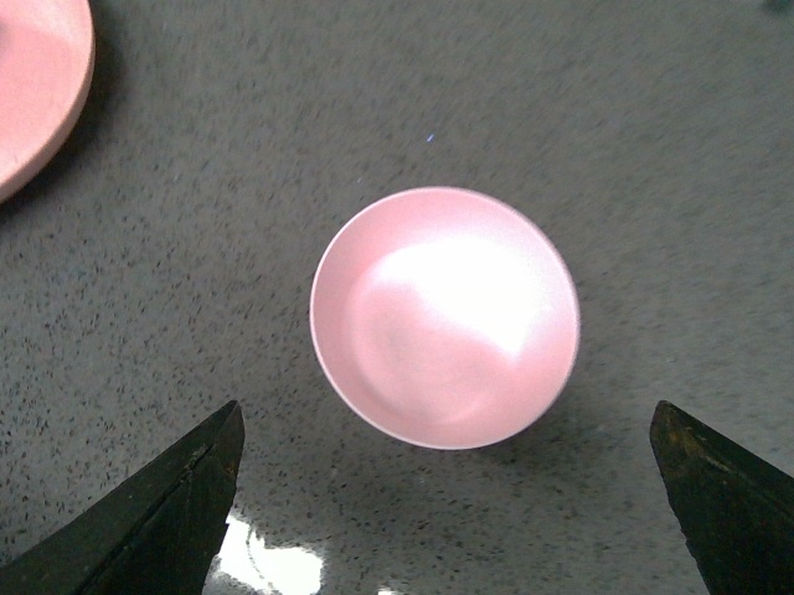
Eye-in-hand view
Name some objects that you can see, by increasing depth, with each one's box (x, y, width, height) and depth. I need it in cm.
- pink bowl: [310, 187, 269, 263]; 26.3 cm
- pink plate: [0, 0, 94, 202]; 28.4 cm

